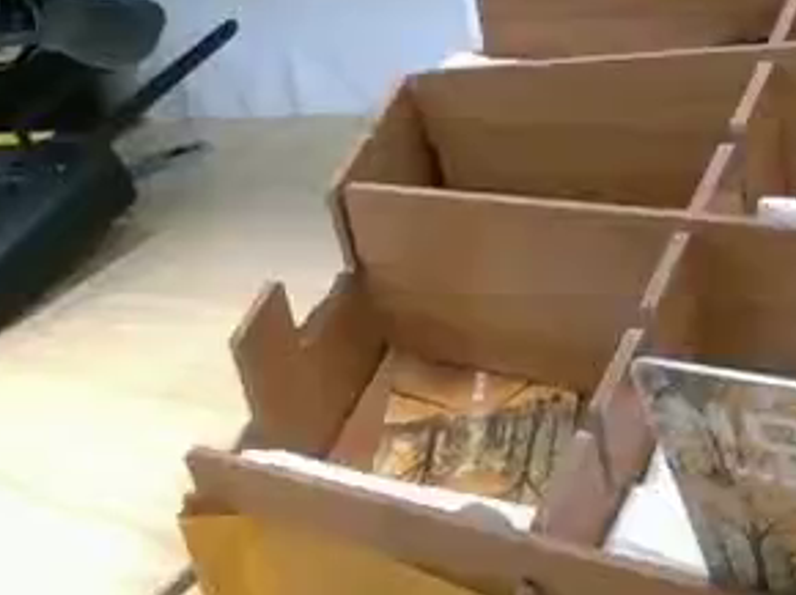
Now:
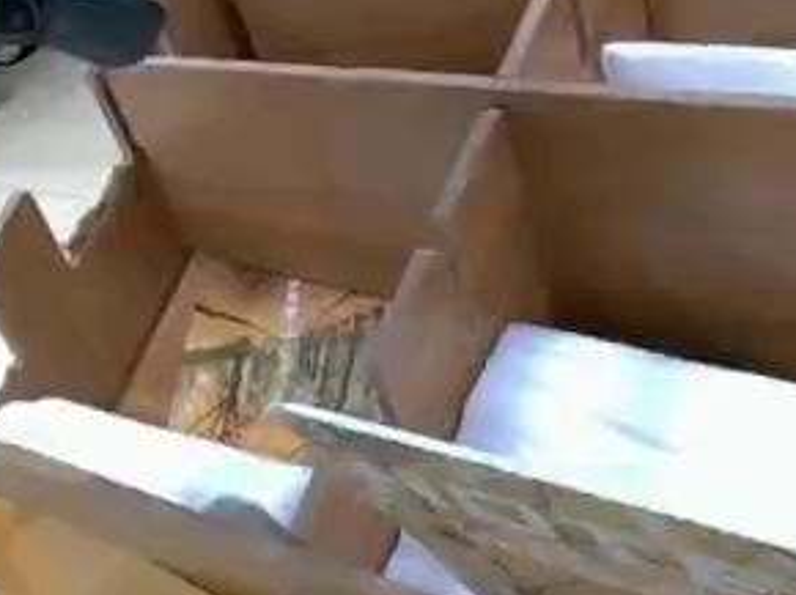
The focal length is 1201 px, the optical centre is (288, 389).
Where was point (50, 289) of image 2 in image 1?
[286, 363]
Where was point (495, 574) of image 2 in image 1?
[738, 516]
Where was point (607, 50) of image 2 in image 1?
[763, 202]
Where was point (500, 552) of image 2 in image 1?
[756, 485]
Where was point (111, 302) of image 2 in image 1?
[328, 380]
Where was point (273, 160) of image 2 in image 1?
[483, 271]
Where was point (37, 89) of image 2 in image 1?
[179, 221]
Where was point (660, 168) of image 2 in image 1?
out of view
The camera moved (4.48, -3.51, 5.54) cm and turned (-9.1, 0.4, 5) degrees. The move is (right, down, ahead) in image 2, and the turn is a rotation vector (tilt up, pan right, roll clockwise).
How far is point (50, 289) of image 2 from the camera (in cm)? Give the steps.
In image 1: (286, 363)
Lens distortion: small
Without the rotation = (286, 363) rotated by (9.1, -0.4, -5) degrees = (267, 171)
Shift in x = 267 − 50 = 217 px
Pixels from centre = 267 − 288 = -21 px
Depth = (focal length × move right − pixels from centre × move ahead) ÷ shift = (1201 × 4.48 − (-21) × 5.54) ÷ 217 = (5380.48 − (-116.34)) ÷ 217 = 5496.82 ÷ 217 = 25.3 cm
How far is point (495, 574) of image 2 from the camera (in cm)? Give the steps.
In image 1: (738, 516)
Lens distortion: small
Without the rotation = (738, 516) rotated by (9.1, -0.4, -5) degrees = (729, 286)
Shift in y = 286 − 574 = -288 px
Pixels from centre = 286 − 389 = -103 px
Depth = (focal length × move down − pixels from centre × move ahead) ÷ shift = (1201 × (-3.51) − (-103) × 5.54) ÷ (-288) = (-4215.51 − (-570.62)) ÷ (-288) = -3644.89 ÷ (-288) = 12.7 cm
